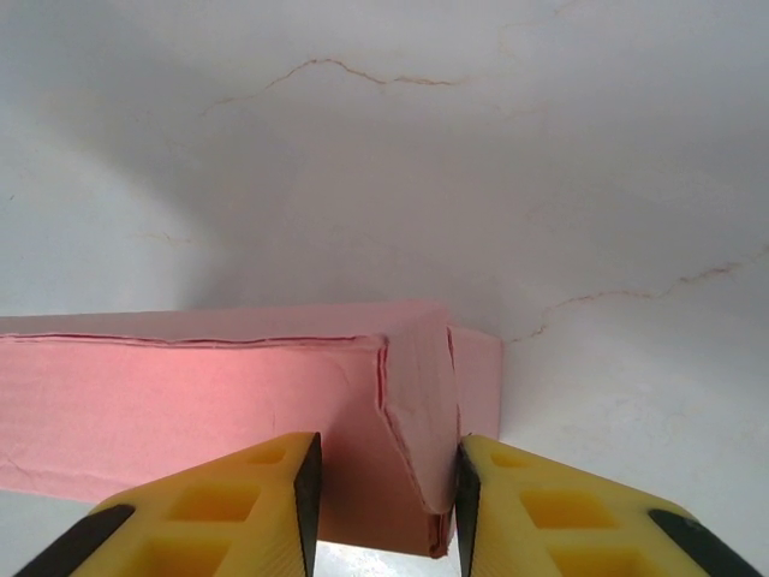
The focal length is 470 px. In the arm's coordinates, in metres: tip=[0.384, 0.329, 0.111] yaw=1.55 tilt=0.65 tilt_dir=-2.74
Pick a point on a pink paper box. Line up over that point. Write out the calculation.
Pink paper box: at (118, 402)
Spot straight below the gripper: (388, 457)
Gap right in the picture ≈ -0.065 m
Gap up in the picture ≈ 0.009 m
Picture right, in the arm's axes = (cos(yaw), sin(yaw)) = (cos(1.55), sin(1.55)) = (0.021, 1.000)
Picture up, in the arm's axes = (-sin(yaw), cos(yaw)) = (-1.000, 0.021)
Move = gap right × picture right + gap up × picture up = -0.065 × (0.021, 1.000) + 0.009 × (-1.000, 0.021) = (-0.010, -0.065) m
New position = tip + move = (0.384, 0.329) + (-0.010, -0.065) = (0.374, 0.264) m
Distance to move = √((-0.010)² + (-0.065)²) = 0.066 m
Lined up before the move (within 0.02 m)? 0.066 ≥ 0.02, so no
